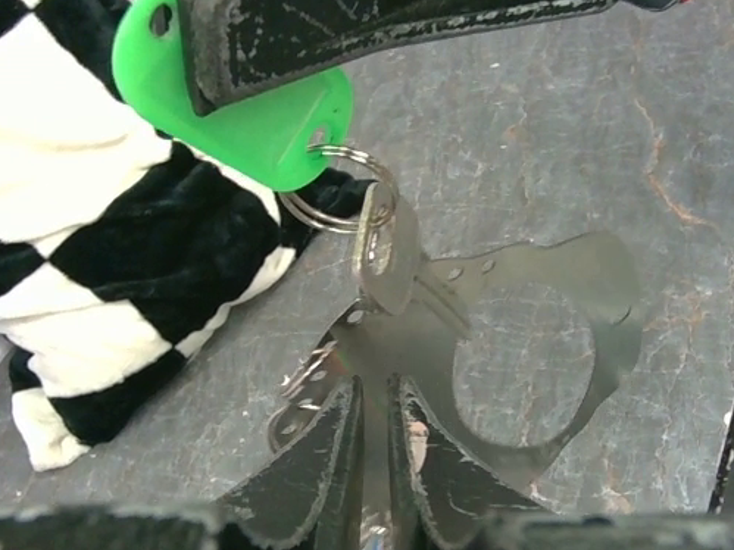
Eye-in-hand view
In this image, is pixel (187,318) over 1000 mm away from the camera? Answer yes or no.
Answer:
No.
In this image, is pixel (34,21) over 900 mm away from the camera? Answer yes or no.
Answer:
No.
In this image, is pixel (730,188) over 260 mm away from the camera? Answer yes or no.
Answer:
Yes.
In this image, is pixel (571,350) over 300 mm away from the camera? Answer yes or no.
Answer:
Yes.
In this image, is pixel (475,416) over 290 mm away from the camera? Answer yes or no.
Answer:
Yes.
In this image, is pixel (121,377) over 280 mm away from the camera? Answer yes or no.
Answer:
Yes.
